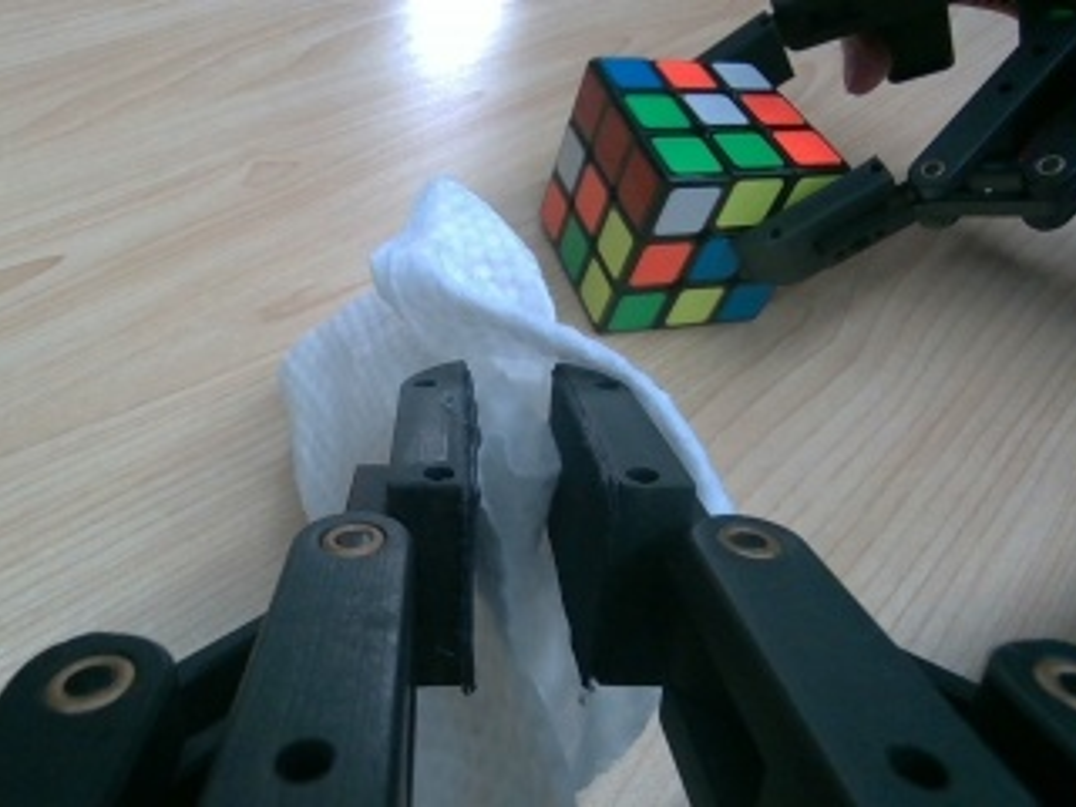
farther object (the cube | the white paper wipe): the cube
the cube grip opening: 7 cm
